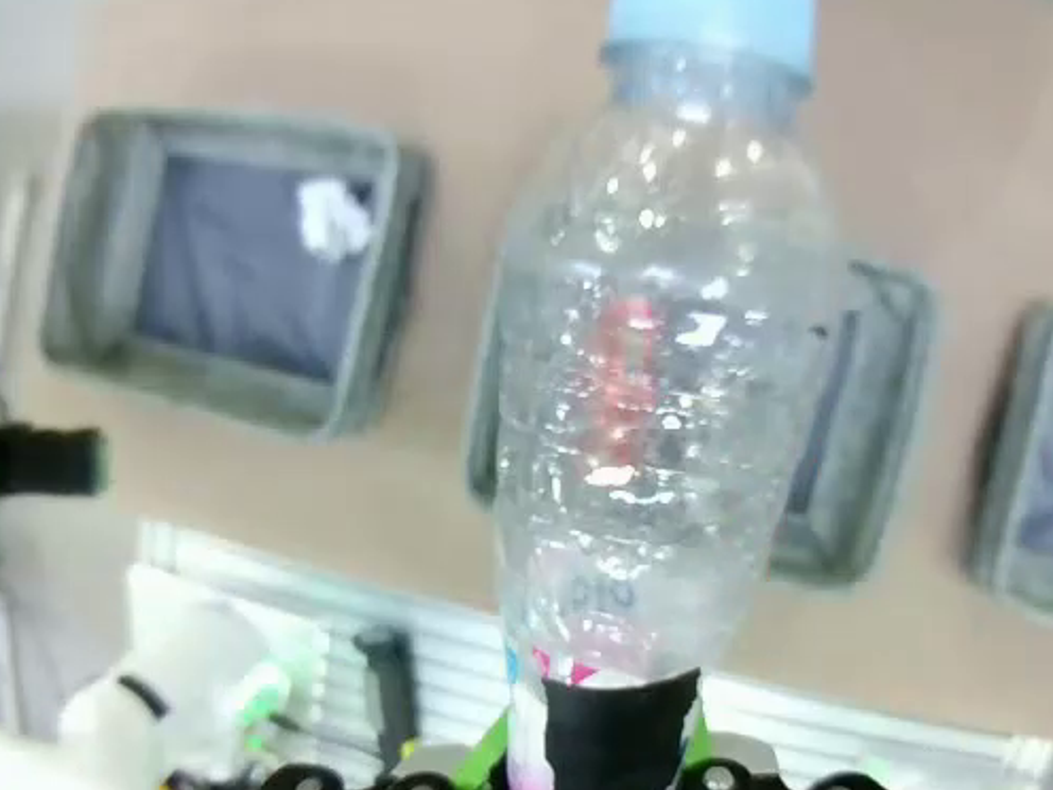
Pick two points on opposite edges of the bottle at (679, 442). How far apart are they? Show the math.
Real span ≈ 3.9 cm
Edge pixels: (500, 441), (804, 444)
Span in the image = √((804 − 500)² + (444 − 441)²) = 304 px
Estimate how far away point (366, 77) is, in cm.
53.4
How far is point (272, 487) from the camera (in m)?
0.616
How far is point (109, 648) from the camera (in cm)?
176.1
